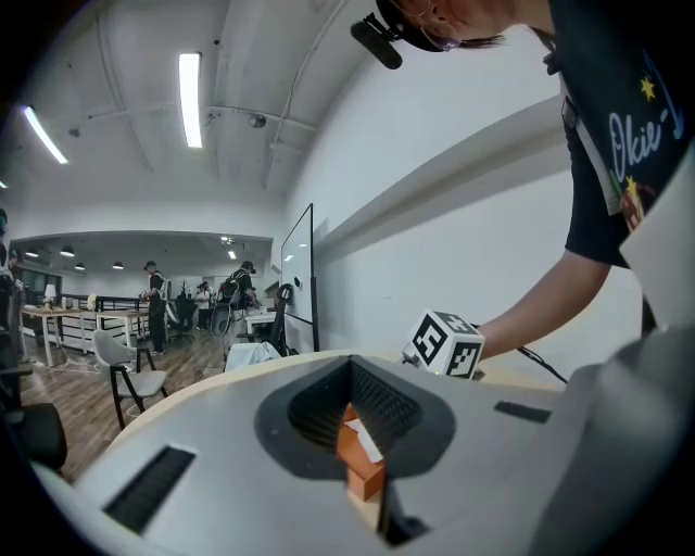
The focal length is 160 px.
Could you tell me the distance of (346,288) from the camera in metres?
1.276

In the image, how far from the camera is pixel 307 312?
1.162 metres

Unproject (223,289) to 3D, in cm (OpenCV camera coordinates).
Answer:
(-187.2, 16.6, 210.4)

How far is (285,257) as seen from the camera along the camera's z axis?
1.938 m

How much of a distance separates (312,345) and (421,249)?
1711 mm

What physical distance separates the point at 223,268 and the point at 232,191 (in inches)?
98.58

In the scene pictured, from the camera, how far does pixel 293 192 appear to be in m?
2.373

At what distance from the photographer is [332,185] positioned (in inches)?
47.19

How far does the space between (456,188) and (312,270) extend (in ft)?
3.117

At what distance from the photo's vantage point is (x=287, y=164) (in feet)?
7.469

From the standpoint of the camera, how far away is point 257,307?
227.2cm

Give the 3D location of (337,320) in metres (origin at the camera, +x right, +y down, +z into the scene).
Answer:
(-0.098, 0.375, 1.410)

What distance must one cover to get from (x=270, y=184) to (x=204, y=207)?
50.68 inches

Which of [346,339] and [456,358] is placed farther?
[346,339]

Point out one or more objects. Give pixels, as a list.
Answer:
- box [359, 460]

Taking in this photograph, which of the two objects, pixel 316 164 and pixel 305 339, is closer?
pixel 316 164

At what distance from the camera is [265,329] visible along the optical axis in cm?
241.4
